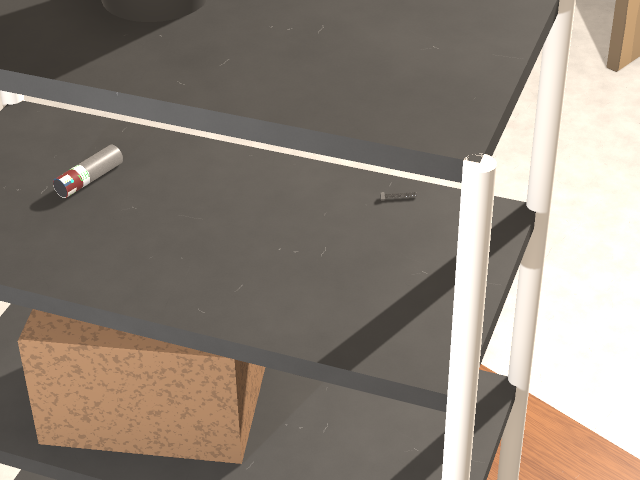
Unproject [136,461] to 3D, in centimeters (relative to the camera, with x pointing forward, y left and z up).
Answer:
(90.2, 12.3, -14.8)

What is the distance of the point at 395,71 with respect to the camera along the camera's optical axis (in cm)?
69.6

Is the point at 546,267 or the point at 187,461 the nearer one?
the point at 187,461

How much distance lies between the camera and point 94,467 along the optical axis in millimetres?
899

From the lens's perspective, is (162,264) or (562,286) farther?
(562,286)

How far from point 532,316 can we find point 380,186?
0.140 m

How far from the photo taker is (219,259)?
82.3cm

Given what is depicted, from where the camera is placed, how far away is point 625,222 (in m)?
3.093

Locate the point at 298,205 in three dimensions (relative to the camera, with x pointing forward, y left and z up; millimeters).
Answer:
(865, 14, 22)

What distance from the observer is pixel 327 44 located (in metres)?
0.719

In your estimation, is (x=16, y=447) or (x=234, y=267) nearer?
(x=234, y=267)

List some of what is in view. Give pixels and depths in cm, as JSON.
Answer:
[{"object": "battery", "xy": [87, 171], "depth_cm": 87.7}]

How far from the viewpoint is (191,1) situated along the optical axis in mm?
741

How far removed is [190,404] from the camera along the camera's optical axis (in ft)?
2.854

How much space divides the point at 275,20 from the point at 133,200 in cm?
18.9

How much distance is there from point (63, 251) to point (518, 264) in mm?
281

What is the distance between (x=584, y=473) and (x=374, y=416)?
1.497ft

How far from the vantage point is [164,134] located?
3.055ft
